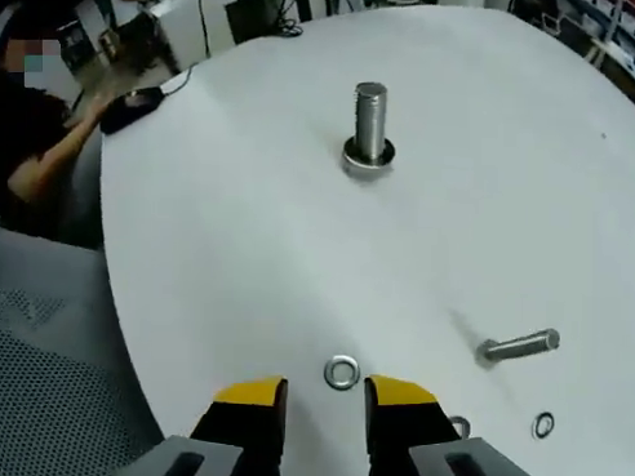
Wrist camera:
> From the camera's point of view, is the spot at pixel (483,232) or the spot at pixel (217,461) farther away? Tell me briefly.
Farther: the spot at pixel (483,232)
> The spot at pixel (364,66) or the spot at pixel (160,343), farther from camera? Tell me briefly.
My answer is the spot at pixel (364,66).
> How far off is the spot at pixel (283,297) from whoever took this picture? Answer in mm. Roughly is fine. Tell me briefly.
It's about 155mm away.
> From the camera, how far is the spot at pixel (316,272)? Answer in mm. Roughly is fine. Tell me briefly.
The spot at pixel (316,272) sits about 160mm away.
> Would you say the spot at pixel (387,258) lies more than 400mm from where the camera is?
no
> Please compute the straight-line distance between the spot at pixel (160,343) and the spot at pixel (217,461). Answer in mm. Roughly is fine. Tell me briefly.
My estimate is 129mm.
